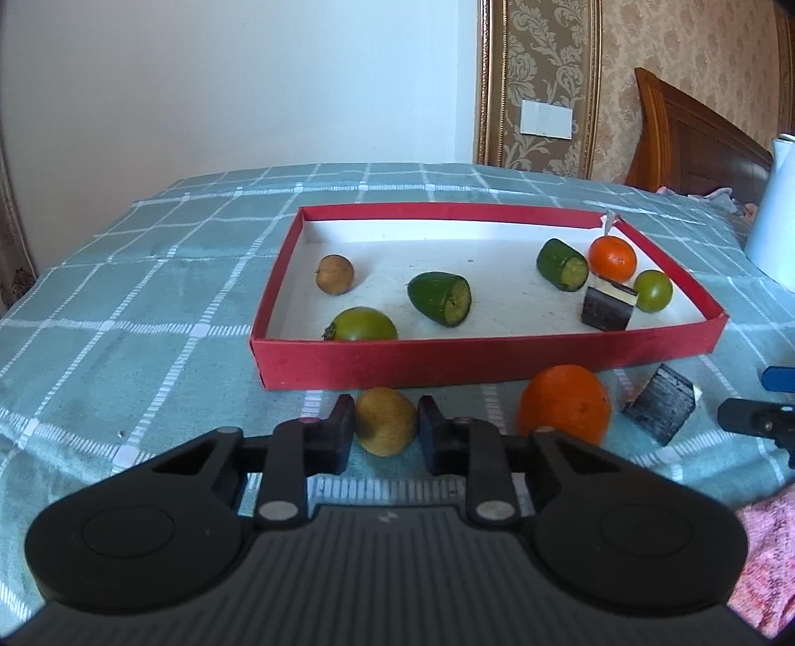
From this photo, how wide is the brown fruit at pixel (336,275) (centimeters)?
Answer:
approximately 2.6 centimeters
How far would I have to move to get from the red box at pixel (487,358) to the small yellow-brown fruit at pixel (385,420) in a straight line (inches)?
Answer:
approximately 2.4 inches
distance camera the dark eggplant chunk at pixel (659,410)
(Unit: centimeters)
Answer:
approximately 13.6 centimeters
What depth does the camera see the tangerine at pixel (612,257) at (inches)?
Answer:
approximately 10.2 inches
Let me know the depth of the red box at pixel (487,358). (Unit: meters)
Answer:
approximately 0.169 meters
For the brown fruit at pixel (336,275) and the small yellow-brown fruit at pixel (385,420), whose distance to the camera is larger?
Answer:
the brown fruit
